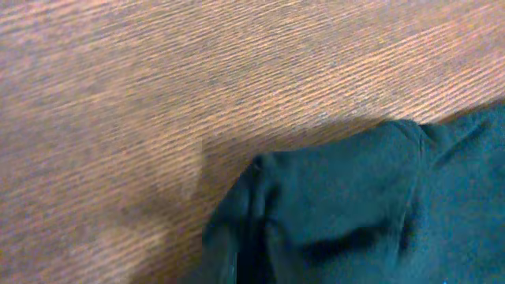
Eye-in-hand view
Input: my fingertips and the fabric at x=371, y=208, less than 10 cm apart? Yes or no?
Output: yes
